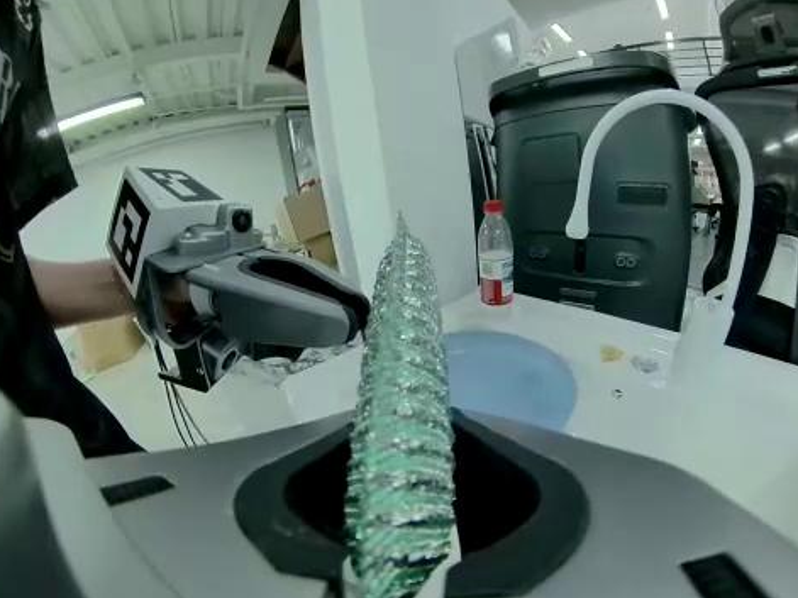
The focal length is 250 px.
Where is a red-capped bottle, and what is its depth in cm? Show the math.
Pixel: (495, 256)
Edge pixels: (495, 199), (495, 305)
Apparent size = 305 - 199 = 106 px
True size ≈ 19.8 cm
Depth = focal length × true size / apparent size = 250 × 19.8 / 106 = 46.7 cm
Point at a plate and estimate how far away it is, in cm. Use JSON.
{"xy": [512, 378], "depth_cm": 36.2}
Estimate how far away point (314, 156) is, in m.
2.089
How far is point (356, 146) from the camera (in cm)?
50.7
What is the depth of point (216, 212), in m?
0.158
